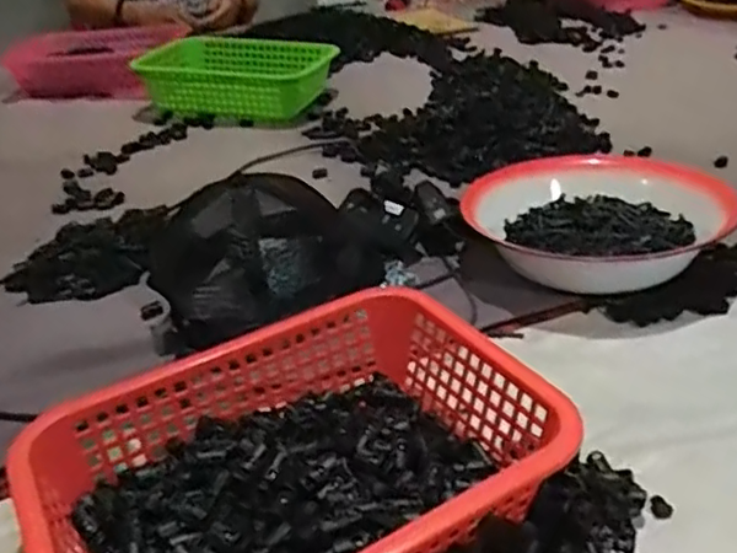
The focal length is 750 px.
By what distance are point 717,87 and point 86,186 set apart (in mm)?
981

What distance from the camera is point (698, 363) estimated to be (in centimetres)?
60.7

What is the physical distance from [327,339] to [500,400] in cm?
13.9

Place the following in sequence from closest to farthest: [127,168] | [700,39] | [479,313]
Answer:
1. [479,313]
2. [127,168]
3. [700,39]

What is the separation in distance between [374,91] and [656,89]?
464 millimetres

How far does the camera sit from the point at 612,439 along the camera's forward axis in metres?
0.530

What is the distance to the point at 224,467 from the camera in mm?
480

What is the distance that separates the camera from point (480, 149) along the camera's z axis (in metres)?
0.953

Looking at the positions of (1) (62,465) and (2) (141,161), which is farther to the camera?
(2) (141,161)

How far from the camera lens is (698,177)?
73.0 cm

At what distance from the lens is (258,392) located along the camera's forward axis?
1.766 feet

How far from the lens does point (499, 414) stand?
0.493 metres

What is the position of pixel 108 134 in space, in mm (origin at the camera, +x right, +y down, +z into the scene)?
(-393, -215, 1130)

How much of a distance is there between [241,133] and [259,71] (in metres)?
0.101

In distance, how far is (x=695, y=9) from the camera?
5.246 feet

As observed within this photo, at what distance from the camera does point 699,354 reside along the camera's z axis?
24.22 inches

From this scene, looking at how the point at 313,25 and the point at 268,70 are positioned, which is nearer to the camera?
the point at 268,70

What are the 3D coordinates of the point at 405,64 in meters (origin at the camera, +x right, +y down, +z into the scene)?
(0.068, -0.382, 1.347)

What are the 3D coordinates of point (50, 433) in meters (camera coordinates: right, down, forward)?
(-0.195, 0.096, 0.458)

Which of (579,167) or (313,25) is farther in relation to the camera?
(313,25)

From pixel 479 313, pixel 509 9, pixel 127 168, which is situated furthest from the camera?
pixel 509 9

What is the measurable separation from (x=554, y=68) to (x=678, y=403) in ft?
3.024

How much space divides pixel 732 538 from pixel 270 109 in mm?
870
